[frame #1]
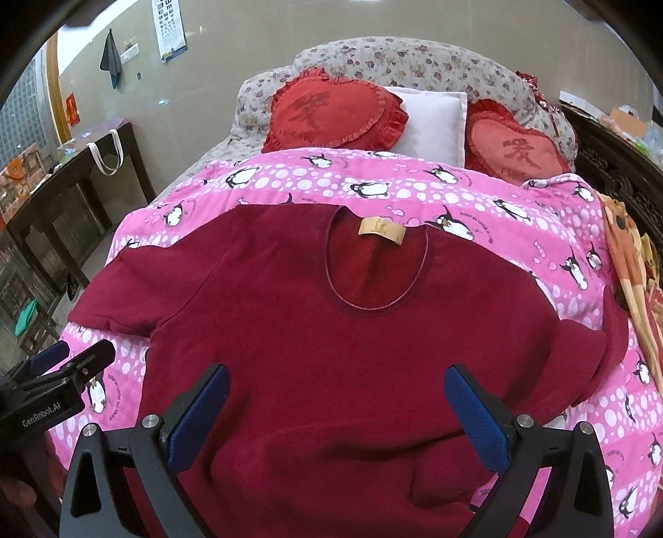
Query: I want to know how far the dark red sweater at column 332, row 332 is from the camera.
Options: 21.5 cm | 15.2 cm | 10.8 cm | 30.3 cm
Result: 21.5 cm
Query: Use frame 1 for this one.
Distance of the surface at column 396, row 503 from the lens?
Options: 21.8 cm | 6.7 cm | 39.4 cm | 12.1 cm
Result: 12.1 cm
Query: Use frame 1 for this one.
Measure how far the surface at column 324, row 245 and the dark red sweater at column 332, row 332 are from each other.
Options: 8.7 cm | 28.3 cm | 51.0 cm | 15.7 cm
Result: 8.7 cm
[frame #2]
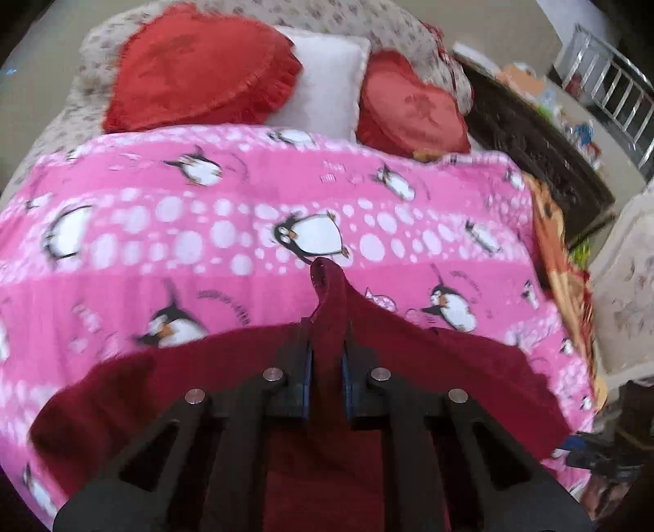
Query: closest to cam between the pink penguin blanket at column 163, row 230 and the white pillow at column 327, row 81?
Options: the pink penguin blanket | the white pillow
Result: the pink penguin blanket
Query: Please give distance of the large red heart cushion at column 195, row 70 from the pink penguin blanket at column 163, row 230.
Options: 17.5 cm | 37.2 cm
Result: 37.2 cm
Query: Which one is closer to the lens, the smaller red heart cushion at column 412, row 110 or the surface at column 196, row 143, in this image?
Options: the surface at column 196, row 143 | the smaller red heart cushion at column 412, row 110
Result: the surface at column 196, row 143
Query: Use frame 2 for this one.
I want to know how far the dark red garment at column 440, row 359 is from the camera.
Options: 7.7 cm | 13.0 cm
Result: 13.0 cm
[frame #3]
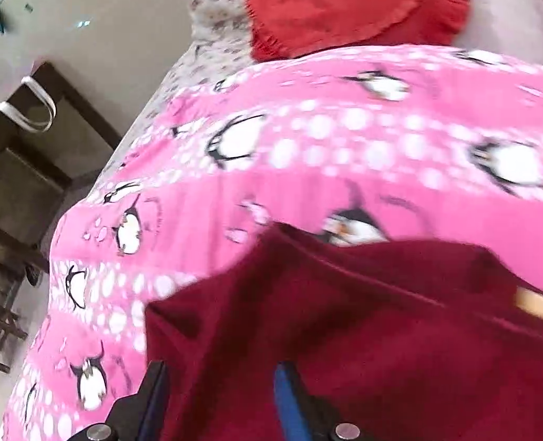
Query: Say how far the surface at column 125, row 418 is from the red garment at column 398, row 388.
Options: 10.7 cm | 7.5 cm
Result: 10.7 cm
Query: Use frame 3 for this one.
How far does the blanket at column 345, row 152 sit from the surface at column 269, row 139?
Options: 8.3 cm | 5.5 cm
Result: 5.5 cm
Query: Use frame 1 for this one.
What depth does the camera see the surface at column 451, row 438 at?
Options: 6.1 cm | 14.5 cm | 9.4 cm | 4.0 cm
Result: 14.5 cm
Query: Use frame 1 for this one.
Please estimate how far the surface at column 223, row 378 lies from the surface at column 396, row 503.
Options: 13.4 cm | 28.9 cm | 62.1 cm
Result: 13.4 cm
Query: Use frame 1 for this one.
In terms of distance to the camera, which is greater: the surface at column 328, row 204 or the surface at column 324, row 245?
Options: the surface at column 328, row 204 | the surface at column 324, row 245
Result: the surface at column 328, row 204
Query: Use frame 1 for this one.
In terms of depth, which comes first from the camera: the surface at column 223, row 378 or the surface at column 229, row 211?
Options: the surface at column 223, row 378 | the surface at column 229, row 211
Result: the surface at column 223, row 378
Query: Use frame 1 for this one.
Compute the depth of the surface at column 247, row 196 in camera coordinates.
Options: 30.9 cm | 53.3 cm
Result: 30.9 cm
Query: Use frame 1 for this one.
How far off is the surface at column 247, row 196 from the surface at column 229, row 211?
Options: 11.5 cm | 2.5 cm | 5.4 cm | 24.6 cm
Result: 5.4 cm
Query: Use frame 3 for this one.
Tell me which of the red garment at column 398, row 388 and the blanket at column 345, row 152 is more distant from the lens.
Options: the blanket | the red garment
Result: the blanket
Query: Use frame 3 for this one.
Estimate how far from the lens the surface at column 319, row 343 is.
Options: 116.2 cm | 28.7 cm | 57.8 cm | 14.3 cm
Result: 14.3 cm
